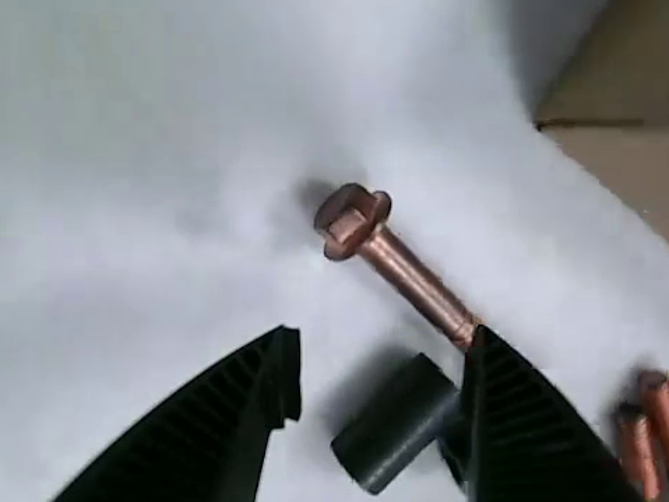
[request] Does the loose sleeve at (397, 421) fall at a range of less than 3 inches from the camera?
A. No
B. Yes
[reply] A.
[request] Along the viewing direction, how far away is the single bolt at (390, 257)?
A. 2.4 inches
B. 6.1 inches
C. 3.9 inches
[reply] B.
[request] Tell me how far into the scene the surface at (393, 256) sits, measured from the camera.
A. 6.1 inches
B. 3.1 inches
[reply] A.
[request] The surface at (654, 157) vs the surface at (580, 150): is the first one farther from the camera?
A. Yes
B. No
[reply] B.
